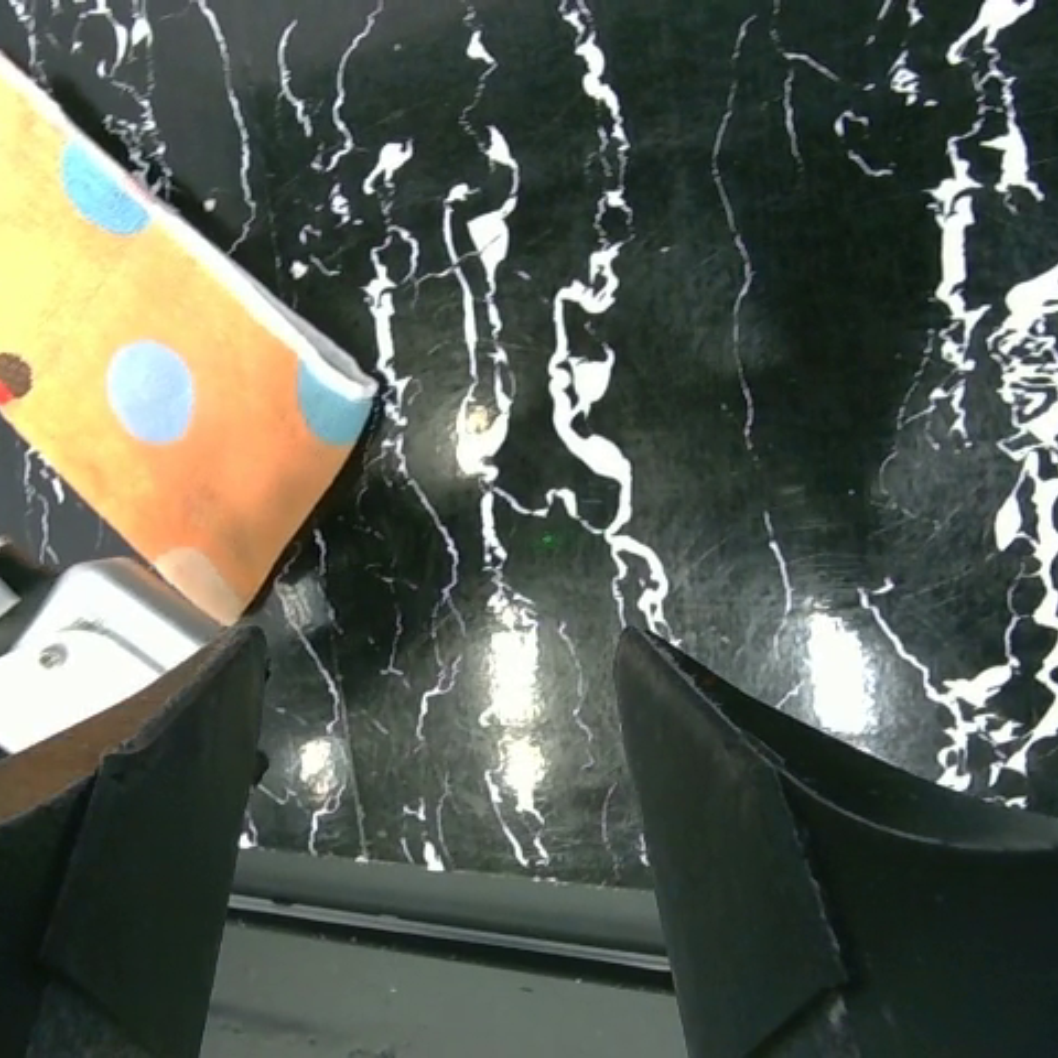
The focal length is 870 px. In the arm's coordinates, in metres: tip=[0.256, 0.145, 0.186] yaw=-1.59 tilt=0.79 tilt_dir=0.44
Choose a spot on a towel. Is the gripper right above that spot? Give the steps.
Towel: pixel (201, 417)
Going straight down, the gripper lands at: (644, 511)
Error right in the picture ≈ -0.179 m
Error up in the picture ≈ 0.032 m
Picture right, in the arm's axes = (cos(yaw), sin(yaw)) = (cos(-1.59), sin(-1.59)) = (-0.019, -1.000)
Picture up, in the arm's axes = (-sin(yaw), cos(yaw)) = (1.000, -0.019)
Move = error right × picture right + error up × picture up = -0.179 × (-0.019, -1.000) + 0.032 × (1.000, -0.019) = (0.035, 0.178) m
Target = tip + move = (0.256, 0.145) + (0.035, 0.178) = (0.291, 0.323) m
Length of the move = √(0.035² + 0.178²) = 0.181 m
Lined up (within 0.02 m)? 0.181 ≥ 0.02, so no
